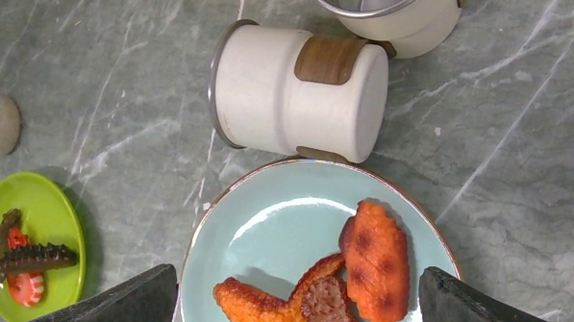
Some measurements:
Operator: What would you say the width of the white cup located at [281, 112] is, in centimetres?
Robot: 6.7
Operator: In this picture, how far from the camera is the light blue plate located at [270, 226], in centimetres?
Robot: 29.1
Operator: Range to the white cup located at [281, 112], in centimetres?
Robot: 22.3
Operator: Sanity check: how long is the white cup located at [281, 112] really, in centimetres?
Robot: 10.2
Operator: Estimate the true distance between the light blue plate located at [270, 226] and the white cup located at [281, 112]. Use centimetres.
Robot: 9.2
